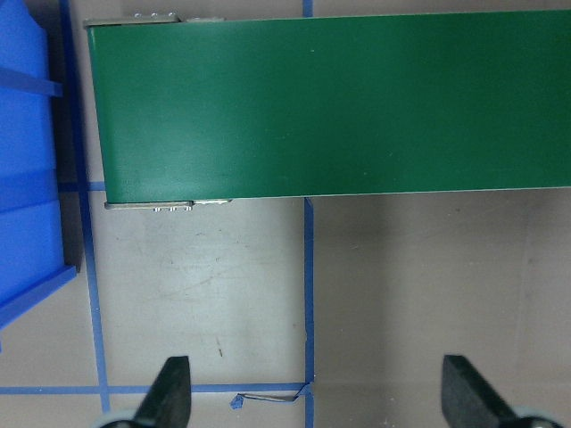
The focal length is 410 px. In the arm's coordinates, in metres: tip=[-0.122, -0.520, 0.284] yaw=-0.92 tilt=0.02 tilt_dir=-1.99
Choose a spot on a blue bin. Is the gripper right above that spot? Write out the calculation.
Blue bin: at (34, 271)
Spot straight below the gripper: (298, 232)
Error right in the image ≈ -0.253 m
Error up in the image ≈ -0.021 m
Image right, in the arm's axes = (cos(yaw), sin(yaw)) = (cos(-0.92), sin(-0.92)) = (0.606, -0.796)
Image up, in the arm's axes = (-sin(yaw), cos(yaw)) = (0.796, 0.606)
Move = error right × image right + error up × image up = -0.253 × (0.606, -0.796) + (-0.021) × (0.796, 0.606) = (-0.170, 0.189) m
Goal = tip + move = (-0.122, -0.520) + (-0.170, 0.189) = (-0.292, -0.331) m
Length of the move = √((-0.170)² + 0.189²) = 0.254 m
Lined up (within 0.02 m)? 0.254 ≥ 0.02, so no
